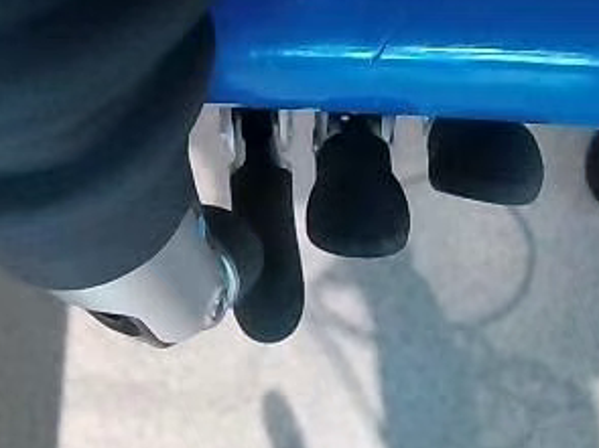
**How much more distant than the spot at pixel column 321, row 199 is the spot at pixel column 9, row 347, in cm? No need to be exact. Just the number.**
35

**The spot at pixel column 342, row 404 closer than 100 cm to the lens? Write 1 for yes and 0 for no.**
1

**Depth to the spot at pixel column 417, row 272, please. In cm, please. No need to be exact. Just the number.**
43

